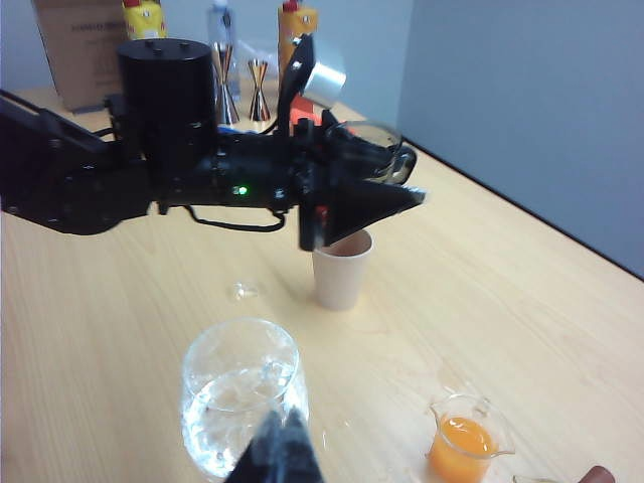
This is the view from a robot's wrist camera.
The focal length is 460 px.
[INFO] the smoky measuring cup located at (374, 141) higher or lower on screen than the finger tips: higher
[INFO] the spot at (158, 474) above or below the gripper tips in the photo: below
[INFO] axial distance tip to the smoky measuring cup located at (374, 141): 29 cm
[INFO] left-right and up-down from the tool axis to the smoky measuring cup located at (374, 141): 4 cm to the right / 4 cm down
